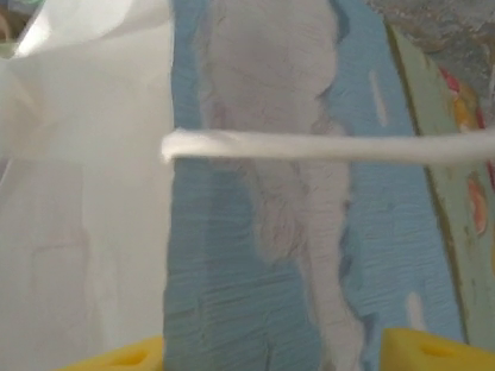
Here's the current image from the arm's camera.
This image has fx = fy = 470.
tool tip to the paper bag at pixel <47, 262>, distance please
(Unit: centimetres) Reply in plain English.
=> The gap is 12.2 centimeters.
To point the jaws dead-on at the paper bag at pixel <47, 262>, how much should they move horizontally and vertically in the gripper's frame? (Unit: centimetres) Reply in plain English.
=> The gripper should go 8.9 centimeters to the left and 3.3 centimeters down.
